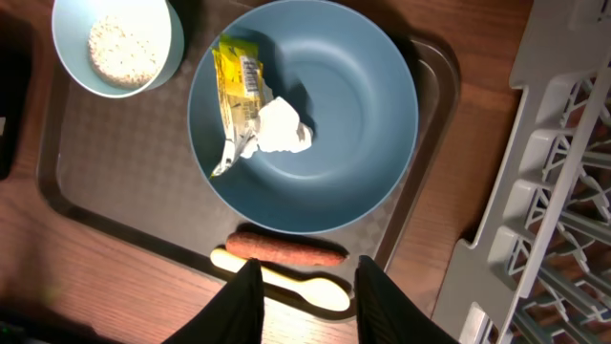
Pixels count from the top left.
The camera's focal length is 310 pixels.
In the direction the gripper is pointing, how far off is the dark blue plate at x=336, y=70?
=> 240 millimetres in the pointing direction.
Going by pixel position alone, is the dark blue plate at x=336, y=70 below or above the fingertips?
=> In the picture, the dark blue plate at x=336, y=70 is above the fingertips.
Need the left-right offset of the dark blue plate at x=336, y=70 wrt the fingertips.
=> For the dark blue plate at x=336, y=70: 31 millimetres right.
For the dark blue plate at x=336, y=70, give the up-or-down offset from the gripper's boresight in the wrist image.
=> Moving 35 millimetres up aligns it.
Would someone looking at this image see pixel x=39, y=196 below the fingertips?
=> No.
